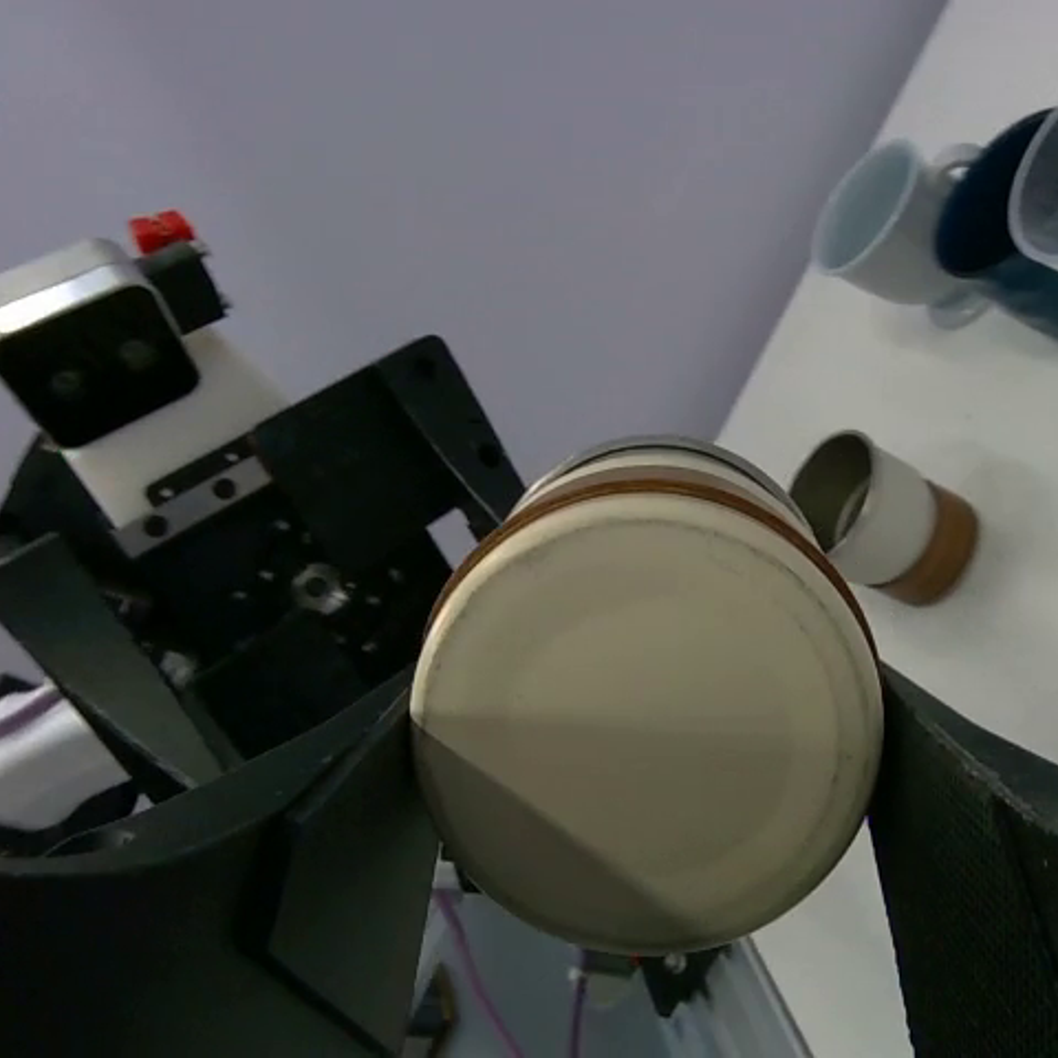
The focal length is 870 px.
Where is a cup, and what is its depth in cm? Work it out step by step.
Location: (871, 243)
Edge pixels: (899, 142), (899, 303)
Apparent size = 303 - 142 = 161 px
Actual size ≈ 9.0 cm
Distance from the camera = focal length * actual size / apparent size = 870 * 9.0 / 161 = 48.6 cm
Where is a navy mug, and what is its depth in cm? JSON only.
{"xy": [975, 243], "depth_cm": 45.3}
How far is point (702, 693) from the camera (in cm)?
11.1
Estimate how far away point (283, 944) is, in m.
0.072
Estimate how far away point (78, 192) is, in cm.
59.6
